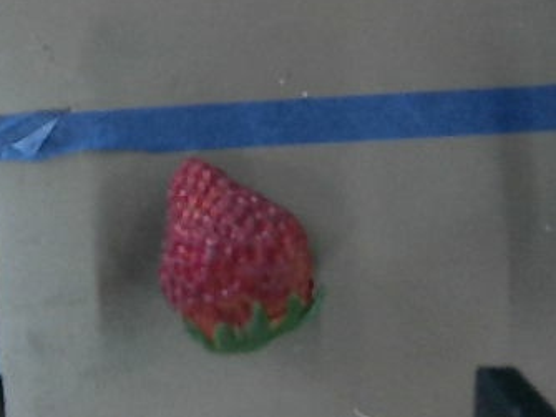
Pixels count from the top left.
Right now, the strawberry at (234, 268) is 2.9 centimetres from the gripper tips.
